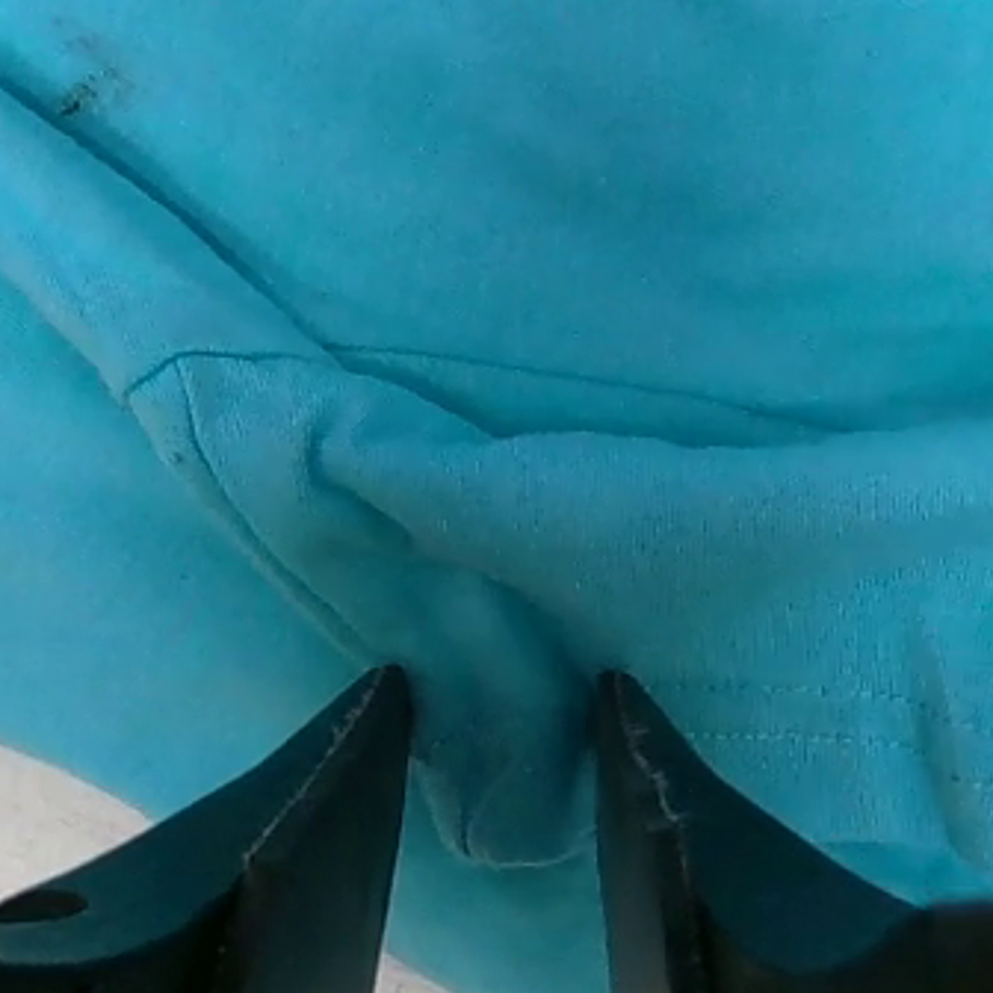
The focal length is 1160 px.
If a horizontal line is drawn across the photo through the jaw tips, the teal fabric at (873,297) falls above it.
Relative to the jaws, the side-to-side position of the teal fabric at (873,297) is 4.4cm right.
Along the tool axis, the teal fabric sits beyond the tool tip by 3.0cm.
